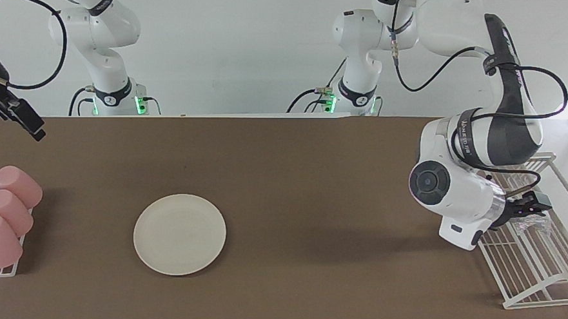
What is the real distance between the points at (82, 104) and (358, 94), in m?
0.955
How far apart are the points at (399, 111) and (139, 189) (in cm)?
159.6
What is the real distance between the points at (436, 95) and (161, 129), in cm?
153.2
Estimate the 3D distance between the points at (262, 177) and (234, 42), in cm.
88.8
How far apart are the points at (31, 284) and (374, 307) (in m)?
0.790
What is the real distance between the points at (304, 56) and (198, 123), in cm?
83.1
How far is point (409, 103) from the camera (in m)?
2.061
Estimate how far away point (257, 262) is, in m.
0.962
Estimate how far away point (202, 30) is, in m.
1.684
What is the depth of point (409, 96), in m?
2.041
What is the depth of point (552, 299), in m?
0.899
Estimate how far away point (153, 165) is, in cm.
113.2
